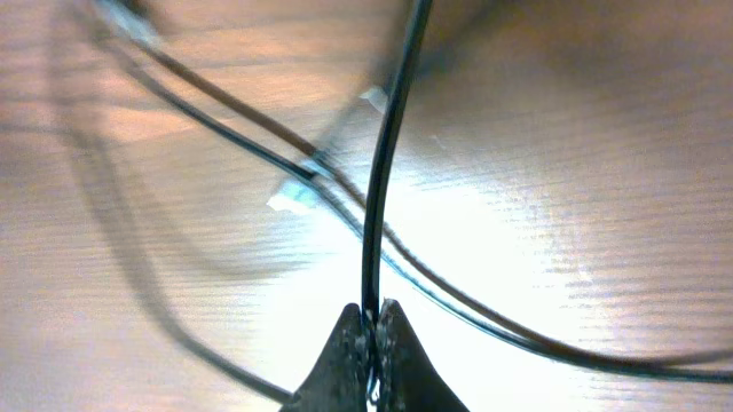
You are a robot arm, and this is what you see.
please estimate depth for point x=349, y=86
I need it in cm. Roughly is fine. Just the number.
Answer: 15
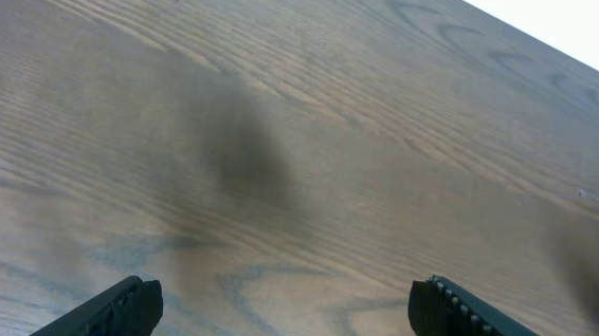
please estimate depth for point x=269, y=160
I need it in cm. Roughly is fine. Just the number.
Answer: 37
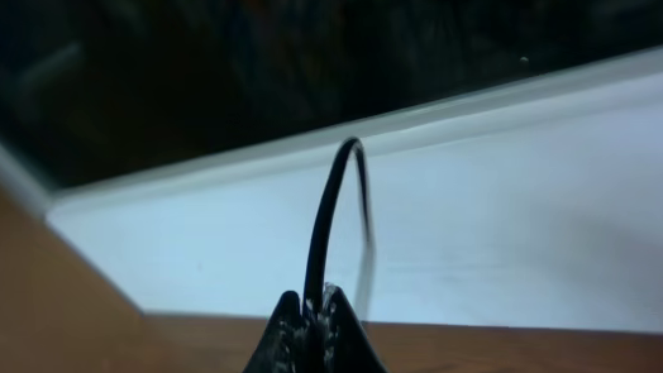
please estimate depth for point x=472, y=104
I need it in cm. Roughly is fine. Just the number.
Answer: 45
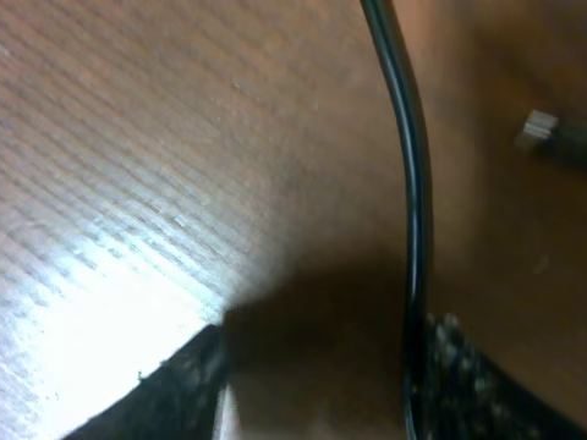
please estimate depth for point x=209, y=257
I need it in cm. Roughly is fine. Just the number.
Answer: 10
